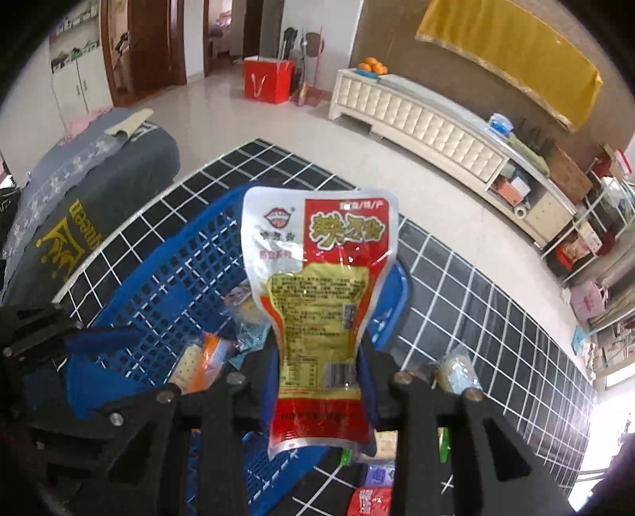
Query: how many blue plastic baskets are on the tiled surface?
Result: There is one blue basket.
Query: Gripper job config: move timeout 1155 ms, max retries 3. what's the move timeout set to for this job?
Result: The move timeout is 1155 ms.
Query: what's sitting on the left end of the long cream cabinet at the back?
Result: orange round fruit
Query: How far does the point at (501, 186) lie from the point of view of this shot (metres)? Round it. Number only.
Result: 1.09
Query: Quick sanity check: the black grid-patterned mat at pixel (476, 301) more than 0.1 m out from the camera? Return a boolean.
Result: True
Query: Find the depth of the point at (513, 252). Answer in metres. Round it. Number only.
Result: 1.06
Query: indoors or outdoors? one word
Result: Indoors
